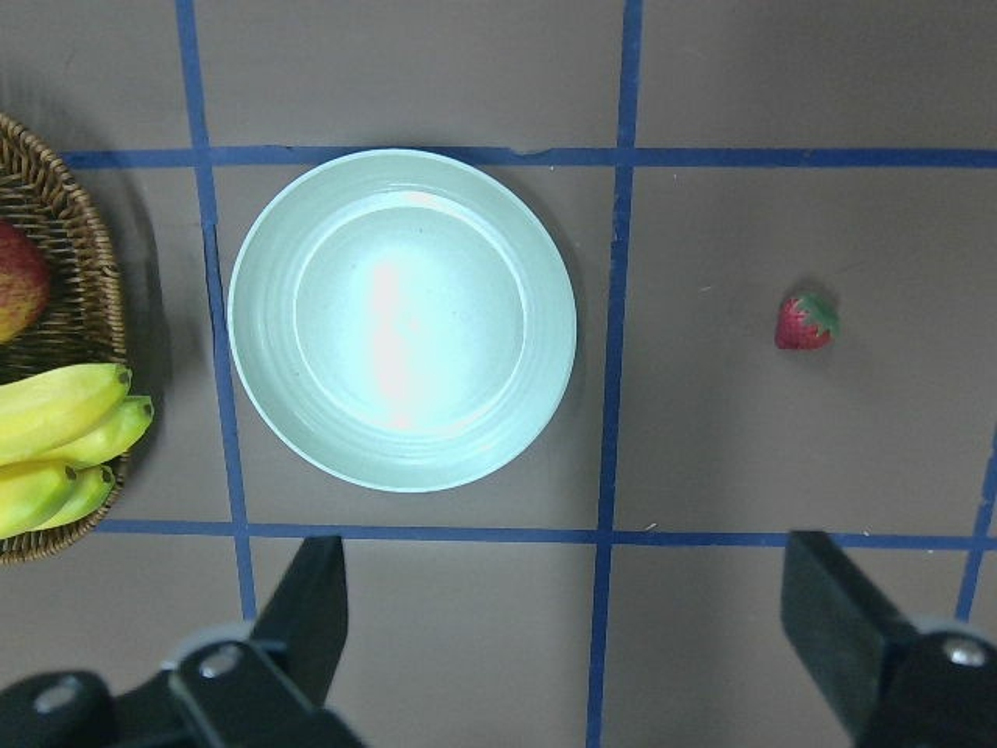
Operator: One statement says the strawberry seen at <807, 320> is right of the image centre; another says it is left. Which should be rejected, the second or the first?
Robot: The second
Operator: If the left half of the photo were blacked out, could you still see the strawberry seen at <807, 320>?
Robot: Yes
